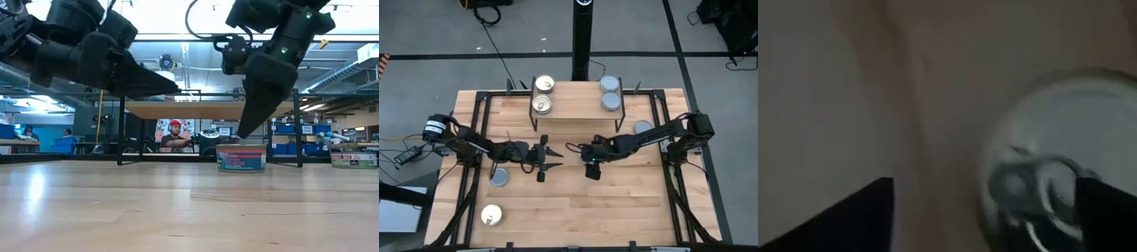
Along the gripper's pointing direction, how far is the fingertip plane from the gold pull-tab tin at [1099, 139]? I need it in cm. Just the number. 5.9
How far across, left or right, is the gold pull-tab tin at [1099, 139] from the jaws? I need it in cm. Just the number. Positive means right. +5.6
